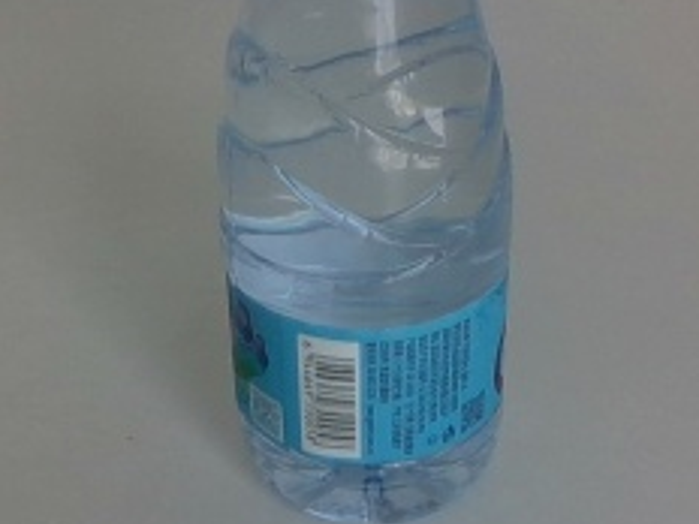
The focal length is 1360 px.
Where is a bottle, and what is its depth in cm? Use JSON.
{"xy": [366, 140], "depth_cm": 26.6}
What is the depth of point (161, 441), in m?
0.356
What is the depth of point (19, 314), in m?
0.405
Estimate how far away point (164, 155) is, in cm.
48.8
